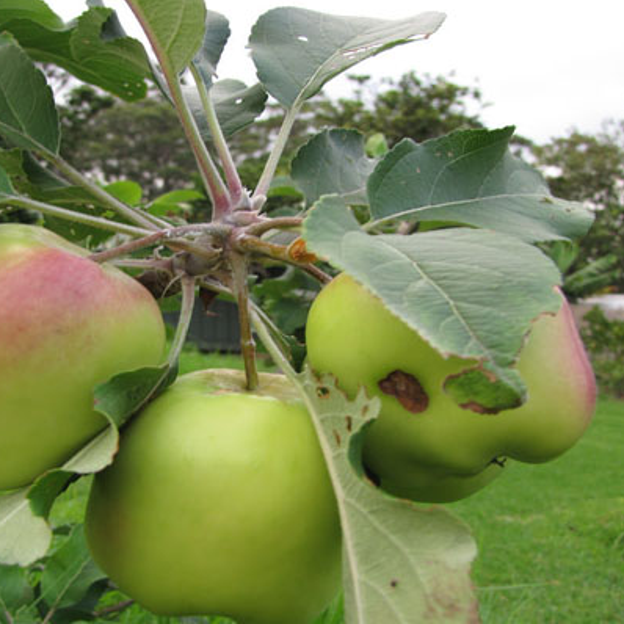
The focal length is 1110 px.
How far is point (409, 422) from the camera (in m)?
0.299
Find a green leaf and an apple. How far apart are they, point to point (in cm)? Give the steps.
Green leaf: pixel (446, 287), depth ≈ 26.0 cm
Apple: pixel (0, 353), depth ≈ 28.3 cm
Difference in the image plane ≈ 11.0 cm
Depth difference = 28.3 - 26.0 = 2.3 cm
Total distance = √(difference in the image plane² + depth difference²) = √(11.0² + 2.3²) = 11.2 cm
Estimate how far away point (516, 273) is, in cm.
26.4
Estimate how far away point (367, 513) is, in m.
0.279
